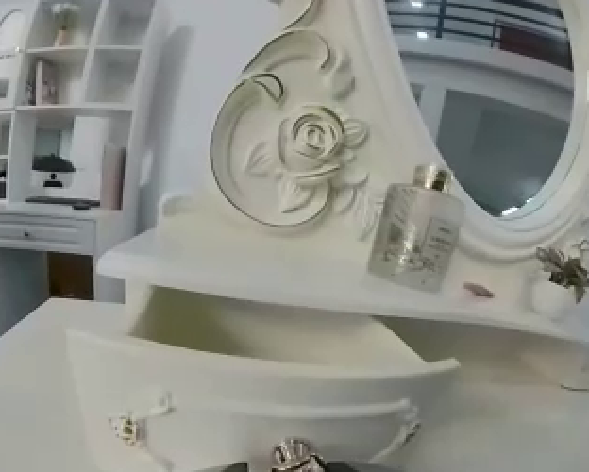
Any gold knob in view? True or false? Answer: true
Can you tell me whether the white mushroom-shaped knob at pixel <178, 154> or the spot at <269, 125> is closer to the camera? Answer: I'd need a view that shows the white mushroom-shaped knob, and this one doesn't.
